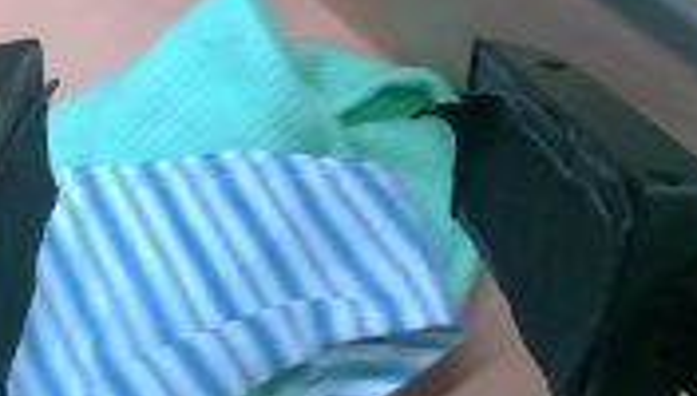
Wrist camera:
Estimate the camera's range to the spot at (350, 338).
about 20.2 cm
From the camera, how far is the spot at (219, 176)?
about 22.2 cm
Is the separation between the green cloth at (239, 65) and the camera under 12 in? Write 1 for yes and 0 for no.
1
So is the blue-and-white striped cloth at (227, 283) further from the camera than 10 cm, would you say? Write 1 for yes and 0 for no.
1
